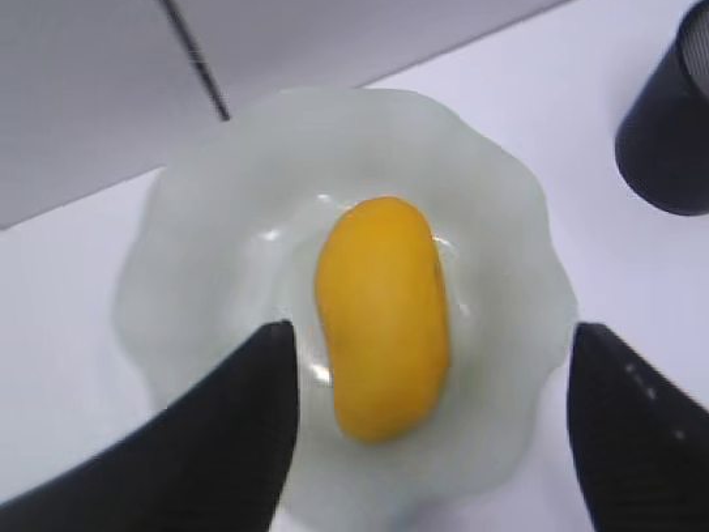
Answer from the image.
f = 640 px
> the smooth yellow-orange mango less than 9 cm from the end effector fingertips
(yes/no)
no
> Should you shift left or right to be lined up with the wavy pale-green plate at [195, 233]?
left
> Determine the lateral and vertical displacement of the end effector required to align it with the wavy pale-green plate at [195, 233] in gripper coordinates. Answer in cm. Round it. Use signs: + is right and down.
(-12, 6)
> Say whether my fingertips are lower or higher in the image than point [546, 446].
higher
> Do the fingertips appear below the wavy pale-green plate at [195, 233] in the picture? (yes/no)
yes
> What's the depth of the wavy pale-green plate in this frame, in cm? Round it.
32
